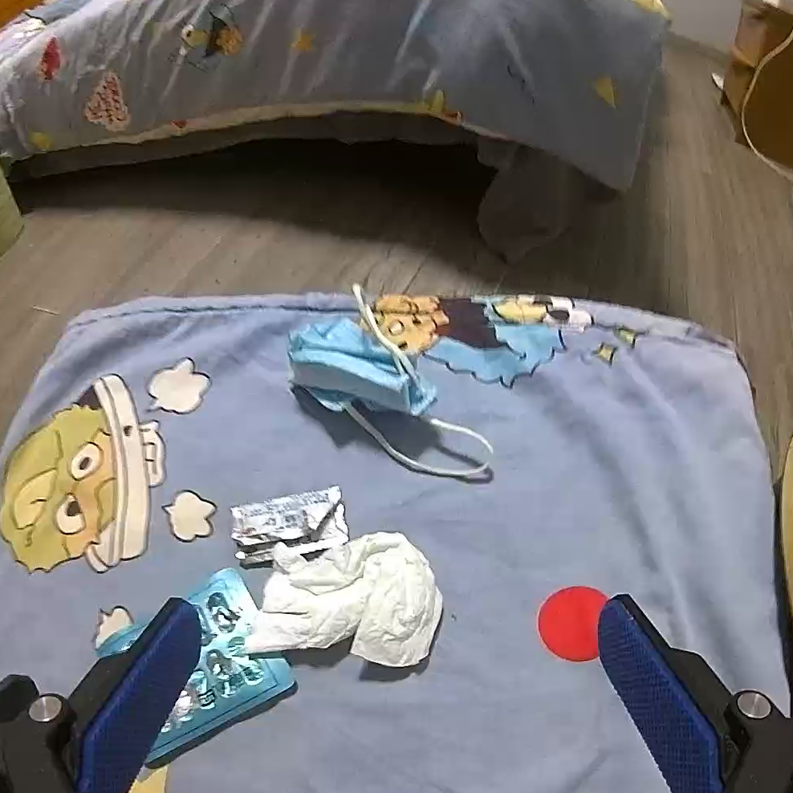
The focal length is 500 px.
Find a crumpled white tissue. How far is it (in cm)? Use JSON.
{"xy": [372, 593], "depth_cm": 21.0}
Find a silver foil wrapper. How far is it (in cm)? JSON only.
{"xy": [285, 525], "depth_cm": 24.1}
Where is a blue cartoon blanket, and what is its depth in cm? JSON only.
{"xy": [607, 441], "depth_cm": 24.9}
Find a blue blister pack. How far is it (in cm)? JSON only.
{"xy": [233, 666], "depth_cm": 20.8}
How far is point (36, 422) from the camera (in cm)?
29.1
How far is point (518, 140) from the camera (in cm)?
49.9
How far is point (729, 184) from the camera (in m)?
0.81
